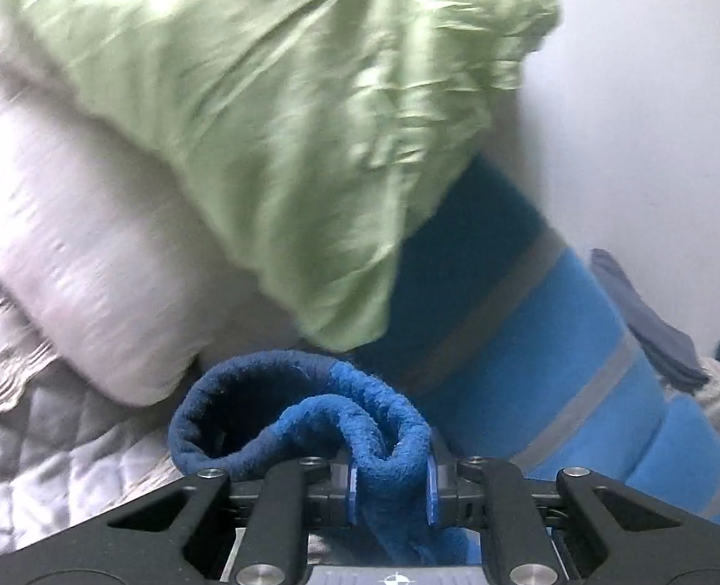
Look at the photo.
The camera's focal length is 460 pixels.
Along the viewing direction, how far away is the spot at <403, 154>? -> 25.0 cm
How far is the spot at <461, 276> located from the spot at <592, 394>? -> 26.4 cm
Please report the distance between the lens and the spot at <333, 343>. -> 25.5 cm
Straight-line distance, the spot at <373, 39> to the spot at <403, 154>? -> 6.9 cm
Which lies at a shorter distance from the camera: the spot at <468, 366> or the spot at <373, 39>? -> the spot at <373, 39>
The spot at <365, 119> and the spot at <461, 276>: which is further from the camera? -> the spot at <461, 276>
how far away is the spot at <592, 394> from the camera in this shot -> 59.0 cm
How far is the spot at <333, 343> from the spot at <365, 119>? -> 12.2 cm
